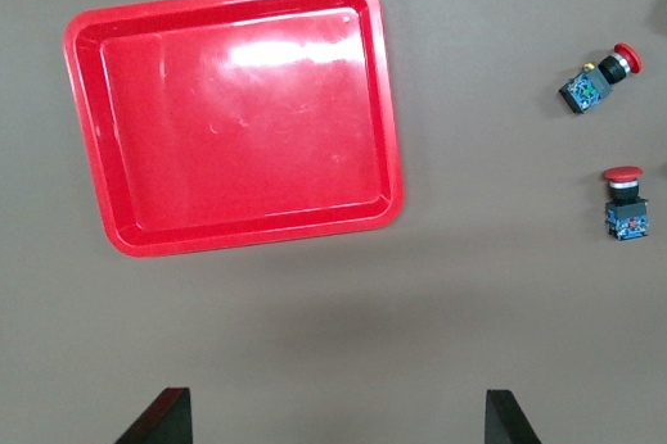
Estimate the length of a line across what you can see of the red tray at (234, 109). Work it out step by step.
Physical size ≈ 33.3 cm
Edge pixels: (83, 137), (390, 98)
Size in the image = √((390 - 83)² + (137 - 98)²) = 309 px
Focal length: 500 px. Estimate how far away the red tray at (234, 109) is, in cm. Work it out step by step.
Depth = focal length · physical size / size in the image = 500 · 33.3 / 309 = 53.9 cm
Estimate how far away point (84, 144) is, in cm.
56.0
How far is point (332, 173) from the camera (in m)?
0.566
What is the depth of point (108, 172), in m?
0.544
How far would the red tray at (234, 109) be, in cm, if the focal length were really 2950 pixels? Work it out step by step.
Depth = focal length · physical size / size in the image = 2950 · 33.3 / 309 = 317.9 cm
